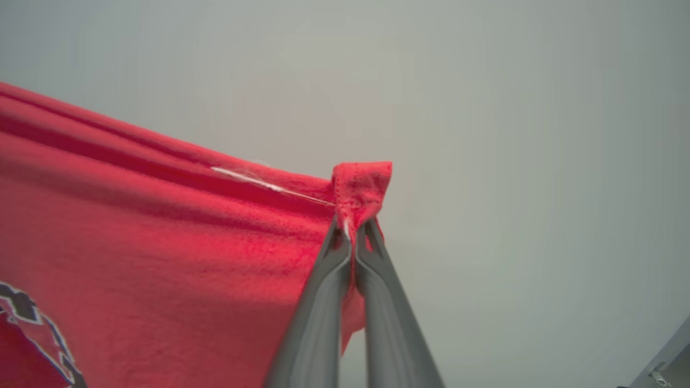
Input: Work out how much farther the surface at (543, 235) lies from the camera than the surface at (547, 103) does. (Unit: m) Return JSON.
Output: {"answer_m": 0.055}
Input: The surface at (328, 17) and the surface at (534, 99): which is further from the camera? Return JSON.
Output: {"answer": "surface at (328, 17)"}
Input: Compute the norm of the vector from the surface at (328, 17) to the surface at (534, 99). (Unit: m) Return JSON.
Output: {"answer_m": 0.251}
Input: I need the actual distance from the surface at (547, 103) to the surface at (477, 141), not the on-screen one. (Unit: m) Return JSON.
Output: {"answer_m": 0.067}
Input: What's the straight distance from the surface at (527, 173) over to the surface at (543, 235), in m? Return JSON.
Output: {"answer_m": 0.082}
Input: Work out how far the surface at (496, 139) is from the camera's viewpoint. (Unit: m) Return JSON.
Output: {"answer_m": 0.262}
